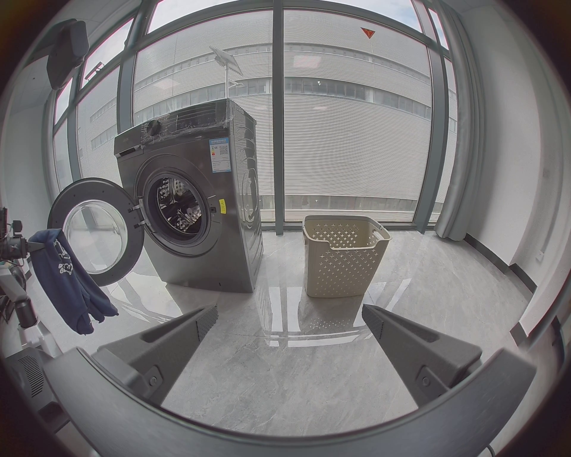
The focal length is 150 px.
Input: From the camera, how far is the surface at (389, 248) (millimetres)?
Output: About 1097 millimetres
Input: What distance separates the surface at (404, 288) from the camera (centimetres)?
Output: About 72.7 centimetres
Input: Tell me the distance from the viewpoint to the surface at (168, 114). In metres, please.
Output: About 0.371 metres
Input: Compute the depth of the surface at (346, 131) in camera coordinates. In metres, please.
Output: About 1.079 metres
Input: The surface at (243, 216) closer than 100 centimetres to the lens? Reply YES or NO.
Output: YES
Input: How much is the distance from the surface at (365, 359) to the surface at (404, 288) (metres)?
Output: About 0.508 metres
